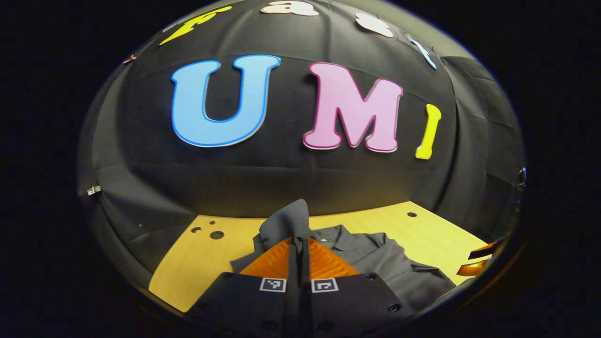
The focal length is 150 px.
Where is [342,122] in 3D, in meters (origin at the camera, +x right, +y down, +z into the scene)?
(0.126, -0.166, 0.420)

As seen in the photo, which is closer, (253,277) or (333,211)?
(253,277)

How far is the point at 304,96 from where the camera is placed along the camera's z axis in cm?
37.9

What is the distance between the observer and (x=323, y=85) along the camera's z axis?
0.363 metres

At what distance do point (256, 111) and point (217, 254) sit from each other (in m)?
0.496

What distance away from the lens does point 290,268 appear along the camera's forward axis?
8.2cm

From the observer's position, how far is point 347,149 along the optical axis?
0.463 m

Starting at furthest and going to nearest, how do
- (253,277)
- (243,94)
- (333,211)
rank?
(333,211) > (243,94) > (253,277)

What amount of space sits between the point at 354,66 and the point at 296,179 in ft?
1.531

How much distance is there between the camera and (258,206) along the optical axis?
1.793 feet

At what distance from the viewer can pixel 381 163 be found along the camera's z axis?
514 millimetres

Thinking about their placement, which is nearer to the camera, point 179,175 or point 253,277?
point 253,277

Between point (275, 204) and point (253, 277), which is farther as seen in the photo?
point (275, 204)

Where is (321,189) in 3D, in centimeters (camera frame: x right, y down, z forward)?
(7.8, 7.8, 53.8)

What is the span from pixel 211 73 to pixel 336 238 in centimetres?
71.9

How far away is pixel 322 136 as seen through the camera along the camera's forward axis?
17.03 inches

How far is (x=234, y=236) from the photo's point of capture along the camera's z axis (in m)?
0.448

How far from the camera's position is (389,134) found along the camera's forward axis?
1.495ft

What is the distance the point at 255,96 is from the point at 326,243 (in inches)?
21.63

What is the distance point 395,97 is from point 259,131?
1.596 ft

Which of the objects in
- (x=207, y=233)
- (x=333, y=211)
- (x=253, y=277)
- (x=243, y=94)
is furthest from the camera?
(x=333, y=211)

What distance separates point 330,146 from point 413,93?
1.537 feet

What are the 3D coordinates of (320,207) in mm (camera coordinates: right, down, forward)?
(83, 166, 588)
